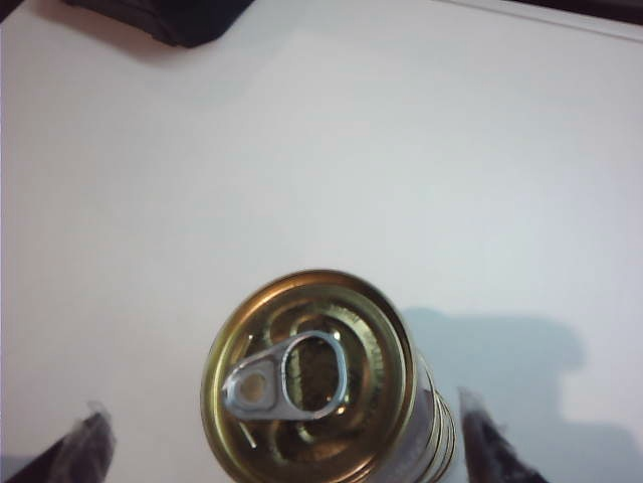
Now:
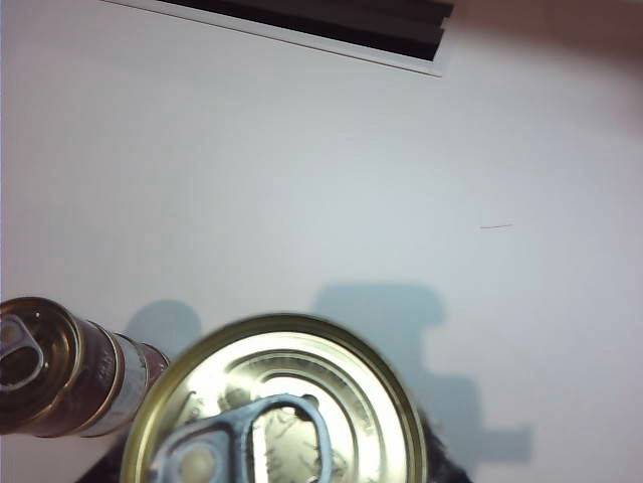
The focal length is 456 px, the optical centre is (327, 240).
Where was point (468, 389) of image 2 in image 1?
out of view
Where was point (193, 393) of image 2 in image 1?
moved
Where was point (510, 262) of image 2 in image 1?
out of view
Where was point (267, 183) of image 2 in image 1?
[565, 198]
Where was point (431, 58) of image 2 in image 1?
out of view
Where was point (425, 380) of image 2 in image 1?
out of view
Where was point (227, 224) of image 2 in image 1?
[506, 242]
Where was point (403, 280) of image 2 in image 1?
out of view
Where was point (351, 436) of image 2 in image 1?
moved
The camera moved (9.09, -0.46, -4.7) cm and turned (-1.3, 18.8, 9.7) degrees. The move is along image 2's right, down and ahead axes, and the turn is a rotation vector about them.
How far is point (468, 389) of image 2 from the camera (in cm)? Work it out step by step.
Match in image 1: out of view, so can't triangulate
Depth by eye ~ 29.8 cm
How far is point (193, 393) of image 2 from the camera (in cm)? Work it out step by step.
Match in image 1: it moved, so can't triangulate
Depth by eye ~ 9.2 cm
